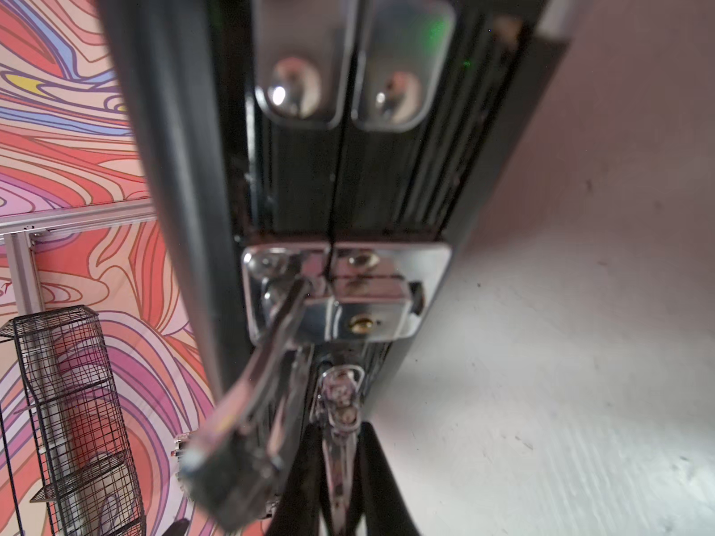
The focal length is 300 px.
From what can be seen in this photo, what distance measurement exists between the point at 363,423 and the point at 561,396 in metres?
0.081

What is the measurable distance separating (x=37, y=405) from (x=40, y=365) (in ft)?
0.200

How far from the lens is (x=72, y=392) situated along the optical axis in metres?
0.494

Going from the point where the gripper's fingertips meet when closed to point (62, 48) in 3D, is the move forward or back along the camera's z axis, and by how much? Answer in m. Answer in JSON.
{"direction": "forward", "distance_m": 0.226}

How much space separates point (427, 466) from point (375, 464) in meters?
0.158

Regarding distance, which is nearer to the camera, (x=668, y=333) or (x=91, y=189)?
(x=668, y=333)

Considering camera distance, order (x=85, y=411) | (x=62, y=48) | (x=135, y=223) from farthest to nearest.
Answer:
(x=135, y=223)
(x=85, y=411)
(x=62, y=48)

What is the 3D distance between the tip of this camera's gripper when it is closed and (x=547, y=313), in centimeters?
8.7

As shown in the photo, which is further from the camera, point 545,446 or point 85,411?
point 85,411

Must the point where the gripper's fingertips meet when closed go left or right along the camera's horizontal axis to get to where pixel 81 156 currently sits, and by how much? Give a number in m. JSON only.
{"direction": "left", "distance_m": 0.467}

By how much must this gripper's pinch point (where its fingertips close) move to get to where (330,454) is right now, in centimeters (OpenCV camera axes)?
(-0.1, -0.5, -1.7)

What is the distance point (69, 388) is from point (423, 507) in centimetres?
61.8

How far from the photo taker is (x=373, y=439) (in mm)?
85

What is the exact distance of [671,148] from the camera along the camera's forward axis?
0.082 meters

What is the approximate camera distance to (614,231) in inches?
3.75

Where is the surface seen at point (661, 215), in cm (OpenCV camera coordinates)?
(8.1, -1.3, 8.6)

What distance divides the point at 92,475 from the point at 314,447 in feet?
2.176

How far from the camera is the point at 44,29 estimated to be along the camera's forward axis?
0.298 m

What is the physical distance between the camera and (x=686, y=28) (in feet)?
0.248

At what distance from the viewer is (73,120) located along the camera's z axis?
418 mm

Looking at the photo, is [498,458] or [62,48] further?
[62,48]

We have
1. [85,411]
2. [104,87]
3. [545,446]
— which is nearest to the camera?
[545,446]

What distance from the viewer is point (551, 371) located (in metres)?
0.121

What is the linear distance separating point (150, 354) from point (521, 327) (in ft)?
2.262

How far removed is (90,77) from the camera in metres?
0.364

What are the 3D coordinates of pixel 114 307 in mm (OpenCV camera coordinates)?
(-496, 75, 578)

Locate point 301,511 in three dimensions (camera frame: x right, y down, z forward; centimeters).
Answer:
(-1.2, 4.6, 6.1)
